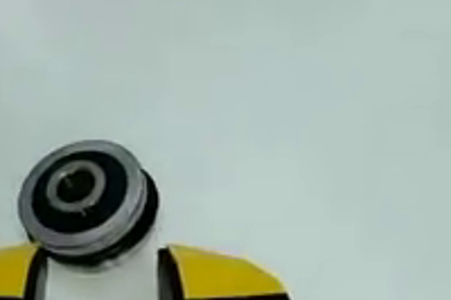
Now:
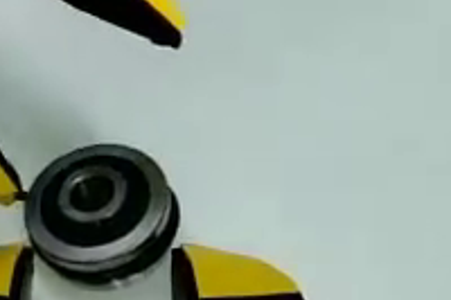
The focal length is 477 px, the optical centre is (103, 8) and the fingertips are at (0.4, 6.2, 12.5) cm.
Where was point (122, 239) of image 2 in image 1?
[104, 224]
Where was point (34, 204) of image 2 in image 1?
[26, 199]
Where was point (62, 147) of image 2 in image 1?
[47, 146]
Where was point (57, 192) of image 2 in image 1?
[45, 187]
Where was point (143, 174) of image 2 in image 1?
[121, 165]
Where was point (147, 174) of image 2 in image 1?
[125, 165]
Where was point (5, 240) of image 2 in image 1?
[11, 241]
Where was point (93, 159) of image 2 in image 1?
[76, 155]
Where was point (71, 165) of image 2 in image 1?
[56, 162]
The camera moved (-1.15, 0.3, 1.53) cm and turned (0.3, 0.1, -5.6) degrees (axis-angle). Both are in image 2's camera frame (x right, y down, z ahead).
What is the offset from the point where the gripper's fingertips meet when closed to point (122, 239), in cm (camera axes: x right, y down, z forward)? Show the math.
Same point in image 1: (104, 224)
Lens distortion: too large to triangulate
Estimated depth ~ 11.5 cm
Right of the camera ~ 0.5 cm
Down from the camera ~ 6.1 cm
Offset = (right, down, depth) - fingertips = (0.5, 6.1, 11.5) - (0.4, 6.2, 12.5) = (0.1, -0.1, -1.0) cm
Would closing now pinch that exact spot? yes
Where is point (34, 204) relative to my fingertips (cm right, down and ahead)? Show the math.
Same point in image 1: (26, 199)
Lens distortion: too large to triangulate
Estimated depth ~ 13.1 cm
Right of the camera ~ -2.0 cm
Down from the camera ~ 5.7 cm
Offset = (right, down, depth) - fingertips = (-2.0, 5.7, 13.1) - (0.4, 6.2, 12.5) = (-2.4, -0.5, 0.6) cm
Would closing now pinch that exact spot? maybe
